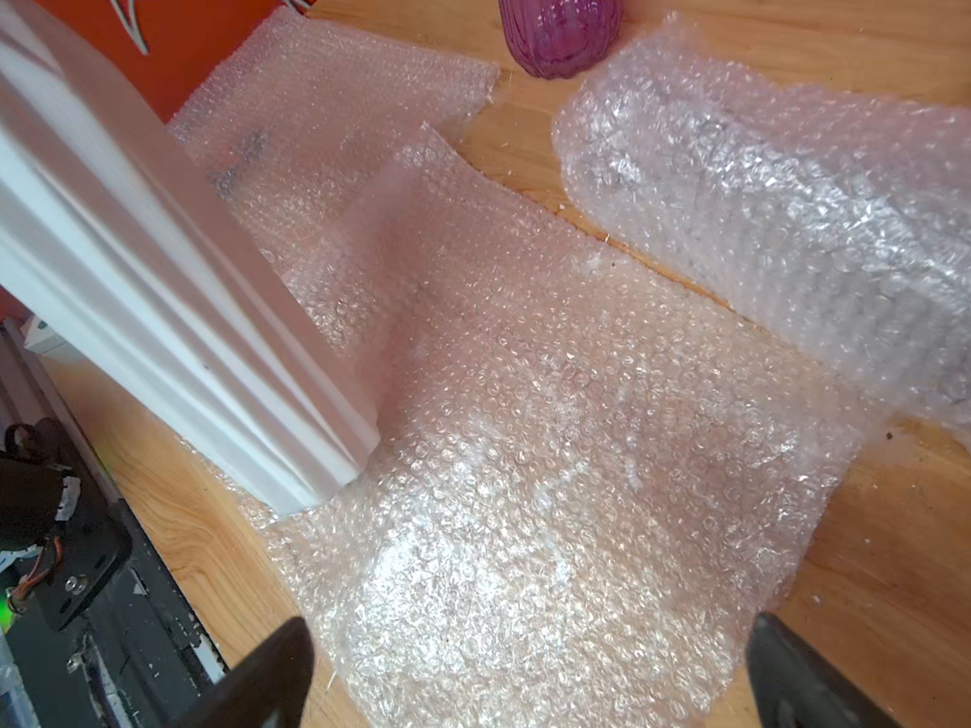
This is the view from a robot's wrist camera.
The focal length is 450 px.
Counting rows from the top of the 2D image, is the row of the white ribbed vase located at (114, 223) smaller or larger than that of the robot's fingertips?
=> Smaller
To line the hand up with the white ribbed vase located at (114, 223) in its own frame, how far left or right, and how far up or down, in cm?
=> Left 16.5 cm / up 6.3 cm
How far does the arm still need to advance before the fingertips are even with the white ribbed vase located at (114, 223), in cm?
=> 11.8 cm
